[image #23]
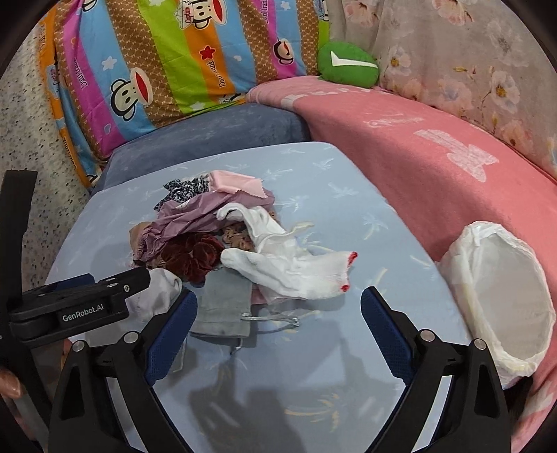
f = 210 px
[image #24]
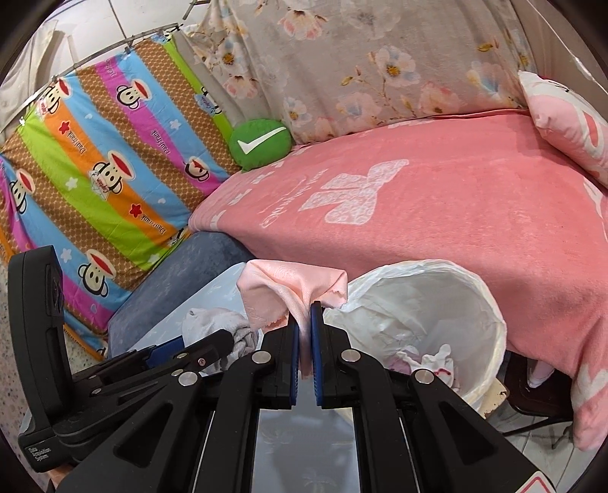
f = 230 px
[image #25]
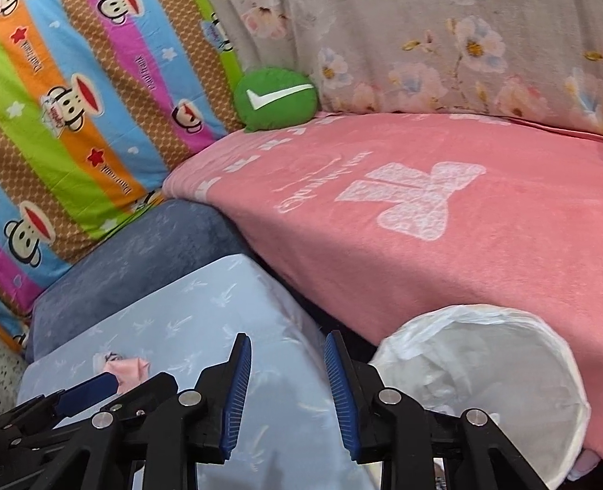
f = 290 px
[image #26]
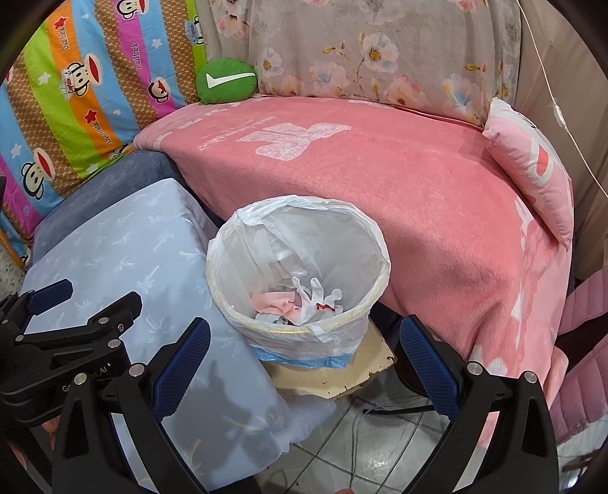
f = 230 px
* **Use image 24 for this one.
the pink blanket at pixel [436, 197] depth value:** 0.38 metres
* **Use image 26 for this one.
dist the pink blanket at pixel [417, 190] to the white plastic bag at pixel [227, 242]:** 0.33 metres
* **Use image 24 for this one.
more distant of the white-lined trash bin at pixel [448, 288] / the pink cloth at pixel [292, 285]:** the white-lined trash bin
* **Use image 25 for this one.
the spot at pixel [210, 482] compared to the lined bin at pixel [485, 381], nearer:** the spot at pixel [210, 482]
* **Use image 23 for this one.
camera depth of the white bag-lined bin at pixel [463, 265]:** 0.19 metres
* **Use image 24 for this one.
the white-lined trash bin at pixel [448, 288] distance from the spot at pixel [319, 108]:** 1.01 metres
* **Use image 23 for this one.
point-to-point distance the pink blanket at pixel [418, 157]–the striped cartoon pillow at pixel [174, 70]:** 0.91 metres
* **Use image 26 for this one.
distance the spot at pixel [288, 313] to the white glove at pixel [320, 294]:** 0.07 metres
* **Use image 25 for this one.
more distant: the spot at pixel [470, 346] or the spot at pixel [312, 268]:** the spot at pixel [312, 268]
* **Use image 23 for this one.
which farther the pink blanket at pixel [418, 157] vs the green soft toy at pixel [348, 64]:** the green soft toy
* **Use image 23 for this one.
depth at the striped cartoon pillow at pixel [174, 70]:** 0.61 metres
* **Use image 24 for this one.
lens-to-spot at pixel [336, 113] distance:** 0.94 metres
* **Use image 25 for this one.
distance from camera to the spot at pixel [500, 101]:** 0.65 metres
